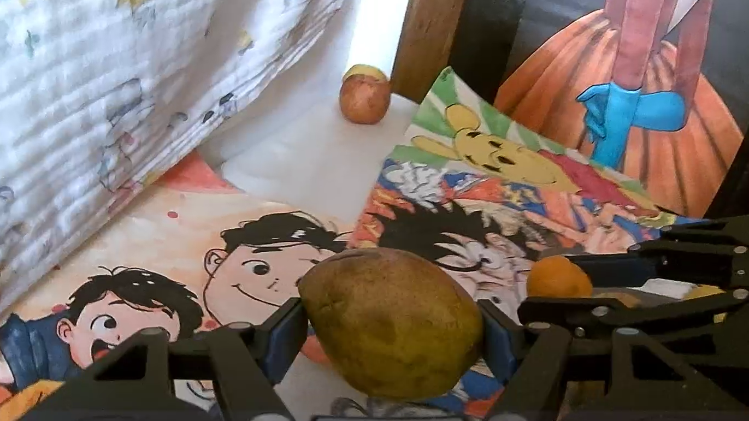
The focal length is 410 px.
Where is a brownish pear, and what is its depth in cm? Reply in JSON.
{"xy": [396, 326], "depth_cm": 11.4}
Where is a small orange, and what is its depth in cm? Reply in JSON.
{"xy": [554, 277], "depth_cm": 19.1}
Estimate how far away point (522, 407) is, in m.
0.063
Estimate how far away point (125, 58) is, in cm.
15.0
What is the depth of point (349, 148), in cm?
42.3
